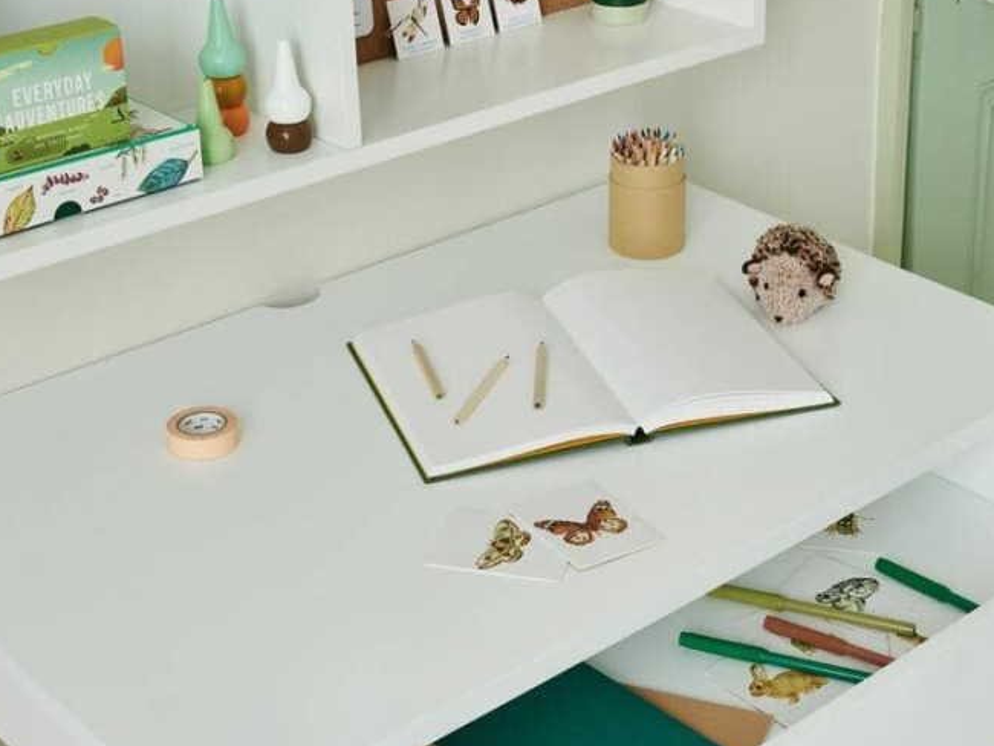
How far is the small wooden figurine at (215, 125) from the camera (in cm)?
148.7
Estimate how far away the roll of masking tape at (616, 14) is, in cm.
177.1
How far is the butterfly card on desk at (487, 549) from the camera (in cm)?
136.2
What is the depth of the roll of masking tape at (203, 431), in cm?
146.7
